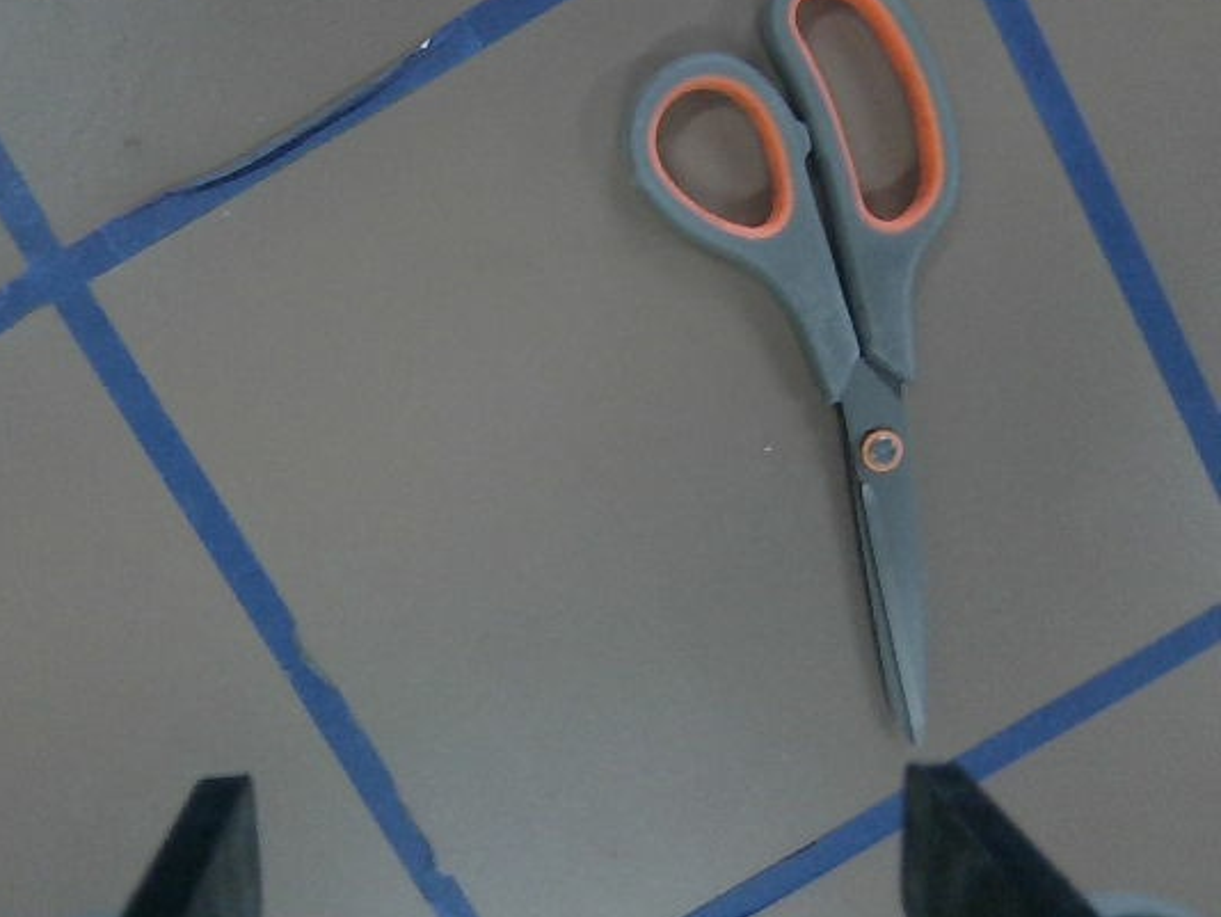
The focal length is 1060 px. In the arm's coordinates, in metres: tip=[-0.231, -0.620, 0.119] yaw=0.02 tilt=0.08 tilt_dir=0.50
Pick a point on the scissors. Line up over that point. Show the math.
Scissors: pixel (838, 261)
Spot straight below the gripper: (511, 599)
Gap right in the picture ≈ 0.083 m
Gap up in the picture ≈ 0.086 m
Picture right, in the arm's axes = (cos(yaw), sin(yaw)) = (cos(0.02), sin(0.02)) = (1.000, 0.020)
Picture up, in the arm's axes = (-sin(yaw), cos(yaw)) = (-0.020, 1.000)
Move = gap right * picture right + gap up * picture up = 0.083 * (1.000, 0.020) + 0.086 * (-0.020, 1.000) = (0.081, 0.088) m
Goal = tip + move = (-0.231, -0.620) + (0.081, 0.088) = (-0.150, -0.532) m
Length of the move = sqrt(0.081^2 + 0.088^2) = 0.120 m
Lined up to begin with (within 0.02 m)? 0.120 >= 0.02, so no
